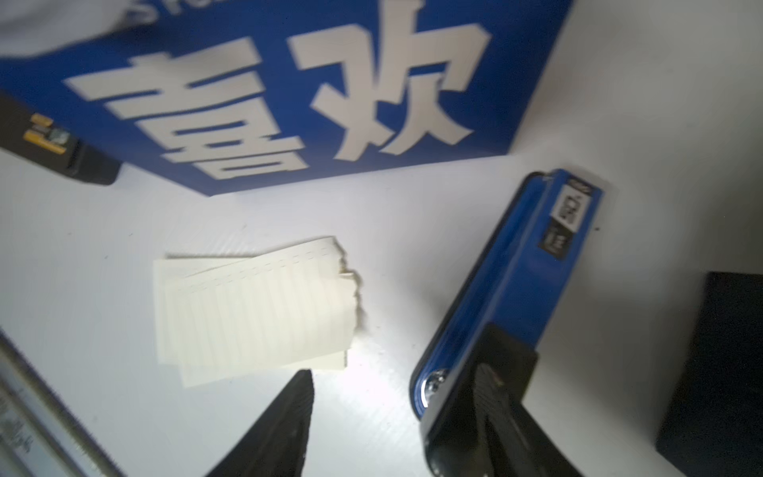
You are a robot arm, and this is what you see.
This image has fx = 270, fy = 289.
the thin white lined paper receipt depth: 18.8 cm
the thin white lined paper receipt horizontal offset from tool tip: left by 10.0 cm
